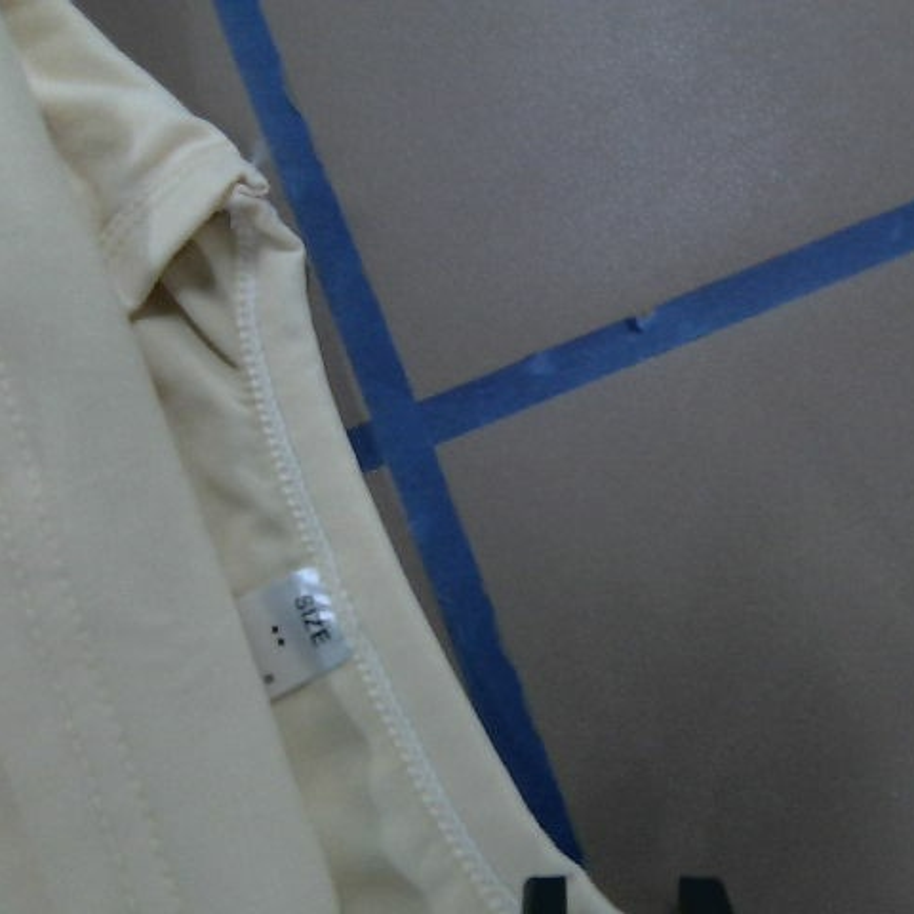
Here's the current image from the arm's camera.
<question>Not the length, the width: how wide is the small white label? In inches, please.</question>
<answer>0.7 inches</answer>
